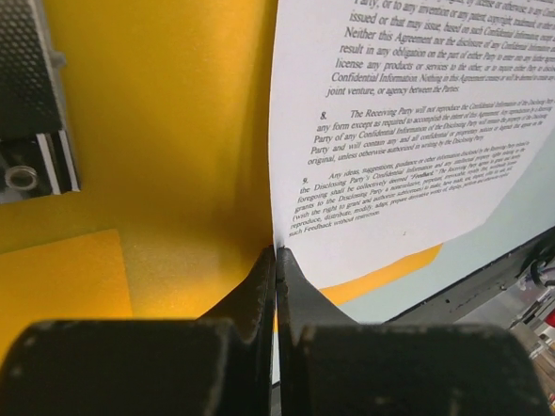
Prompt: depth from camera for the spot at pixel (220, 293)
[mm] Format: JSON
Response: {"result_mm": 154}

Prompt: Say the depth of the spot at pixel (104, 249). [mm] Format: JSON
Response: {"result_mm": 110}

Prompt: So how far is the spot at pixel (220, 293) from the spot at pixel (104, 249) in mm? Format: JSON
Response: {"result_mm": 58}

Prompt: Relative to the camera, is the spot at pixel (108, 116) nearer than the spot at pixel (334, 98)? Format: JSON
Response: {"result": true}

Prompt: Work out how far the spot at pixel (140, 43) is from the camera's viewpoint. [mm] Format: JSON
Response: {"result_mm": 79}

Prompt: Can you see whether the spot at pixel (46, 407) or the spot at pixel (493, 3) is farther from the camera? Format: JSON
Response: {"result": "spot at pixel (493, 3)"}

